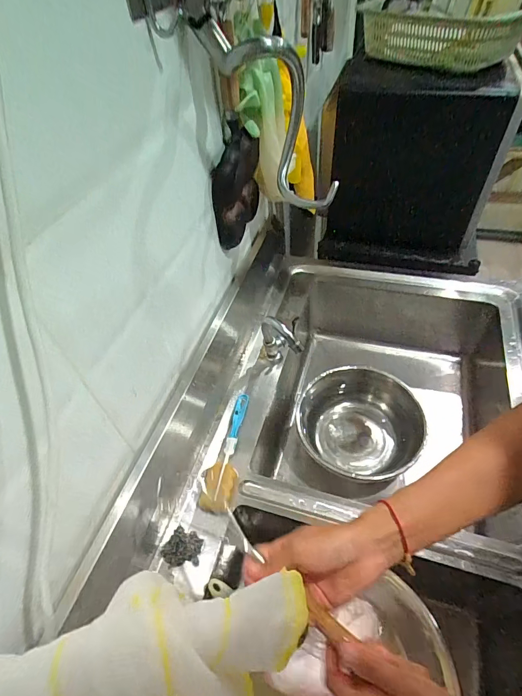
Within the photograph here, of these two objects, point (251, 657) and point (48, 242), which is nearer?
point (251, 657)

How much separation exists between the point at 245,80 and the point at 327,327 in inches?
25.09

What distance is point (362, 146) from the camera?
32.43 inches

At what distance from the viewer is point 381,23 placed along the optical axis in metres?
0.80

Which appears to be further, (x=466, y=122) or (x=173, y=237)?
(x=466, y=122)

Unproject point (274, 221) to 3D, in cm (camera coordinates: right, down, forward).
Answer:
(3.3, -30.1, 90.2)

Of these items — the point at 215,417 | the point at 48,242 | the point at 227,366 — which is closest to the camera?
the point at 48,242

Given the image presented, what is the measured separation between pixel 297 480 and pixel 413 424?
0.27 meters

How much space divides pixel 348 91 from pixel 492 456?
2.549ft

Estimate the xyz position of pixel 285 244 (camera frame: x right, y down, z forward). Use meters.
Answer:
(0.063, -0.264, 0.965)

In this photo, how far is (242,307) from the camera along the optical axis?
0.82 m

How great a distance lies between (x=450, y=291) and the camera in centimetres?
86.6

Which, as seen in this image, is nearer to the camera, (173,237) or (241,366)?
(173,237)

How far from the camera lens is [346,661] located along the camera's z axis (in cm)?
31.4

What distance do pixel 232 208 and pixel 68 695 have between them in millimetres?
665

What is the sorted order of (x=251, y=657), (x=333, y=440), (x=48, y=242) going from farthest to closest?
(x=333, y=440)
(x=48, y=242)
(x=251, y=657)

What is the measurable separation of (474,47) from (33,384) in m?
0.88

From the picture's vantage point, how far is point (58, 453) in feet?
1.28

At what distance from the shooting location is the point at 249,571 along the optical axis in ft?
1.18

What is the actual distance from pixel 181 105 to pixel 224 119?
158 millimetres

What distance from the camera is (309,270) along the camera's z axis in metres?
0.97

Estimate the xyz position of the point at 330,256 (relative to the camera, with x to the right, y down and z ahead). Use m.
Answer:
(0.192, -0.251, 1.042)

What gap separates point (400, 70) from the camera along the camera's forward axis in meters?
0.74
